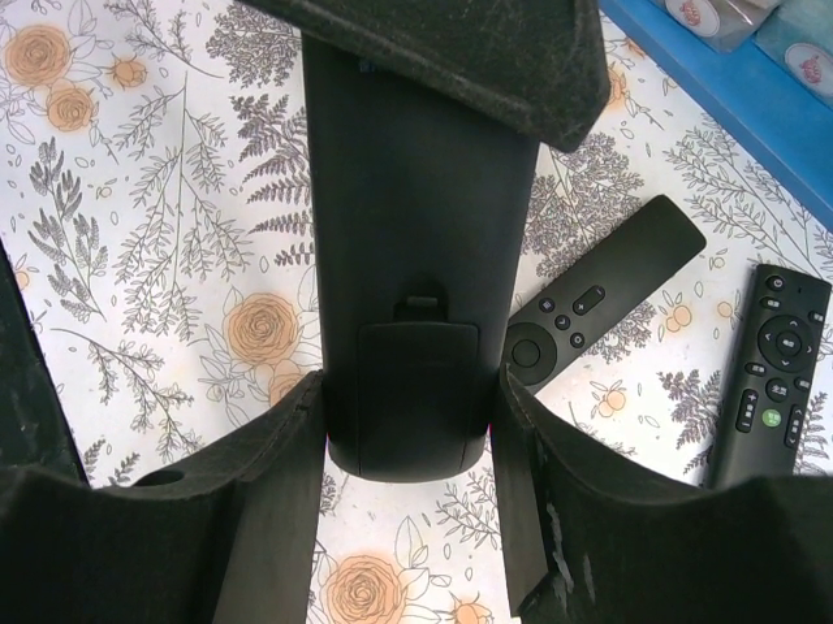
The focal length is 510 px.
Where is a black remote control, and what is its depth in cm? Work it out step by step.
Location: (652, 246)
Edge pixels: (574, 265), (620, 319)
Size in the image = sqrt((620 - 574)^2 + (319 - 265)^2) = 71 px
Actual size ≈ 3.7 cm
Depth = focal length * actual size / size in the image = 510 * 3.7 / 71 = 26.6 cm
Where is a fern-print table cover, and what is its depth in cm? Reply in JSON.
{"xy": [154, 195], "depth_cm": 28.6}
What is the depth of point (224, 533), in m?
0.062
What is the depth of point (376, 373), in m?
0.121
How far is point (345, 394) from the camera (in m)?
0.126
